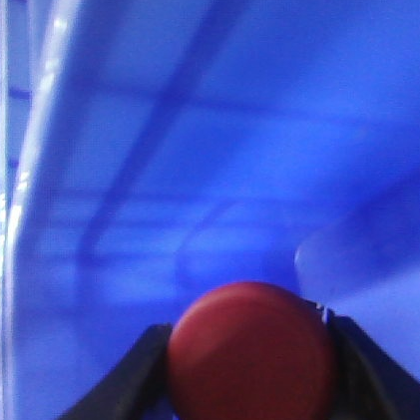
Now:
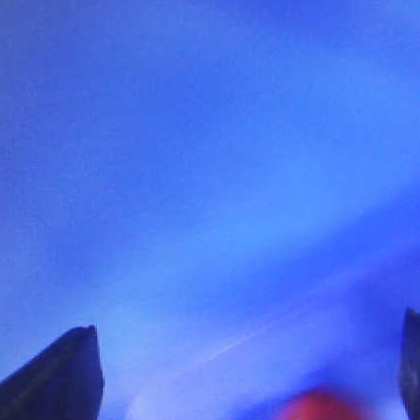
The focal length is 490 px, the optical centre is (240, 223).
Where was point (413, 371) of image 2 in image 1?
on the gripper
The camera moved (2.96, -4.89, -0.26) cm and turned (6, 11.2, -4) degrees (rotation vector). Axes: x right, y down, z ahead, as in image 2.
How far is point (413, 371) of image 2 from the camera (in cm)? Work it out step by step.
Match in image 1: it moves with the camera, so can't triangulate
Estimated depth ≈ 10.8 cm
